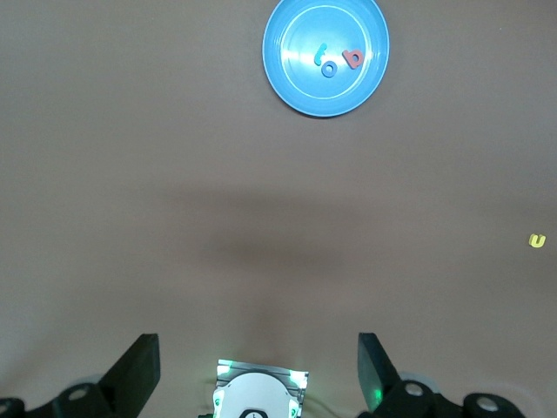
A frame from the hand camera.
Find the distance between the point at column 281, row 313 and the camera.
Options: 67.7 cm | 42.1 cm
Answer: 67.7 cm
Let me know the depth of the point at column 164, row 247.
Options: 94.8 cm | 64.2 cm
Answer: 64.2 cm
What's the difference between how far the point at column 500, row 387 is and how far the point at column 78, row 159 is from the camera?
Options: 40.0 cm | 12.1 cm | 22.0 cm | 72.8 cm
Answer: 12.1 cm
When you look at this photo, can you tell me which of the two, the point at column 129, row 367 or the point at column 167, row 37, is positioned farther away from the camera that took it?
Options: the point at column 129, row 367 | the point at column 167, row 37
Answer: the point at column 167, row 37
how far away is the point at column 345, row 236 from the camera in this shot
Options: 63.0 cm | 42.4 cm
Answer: 63.0 cm
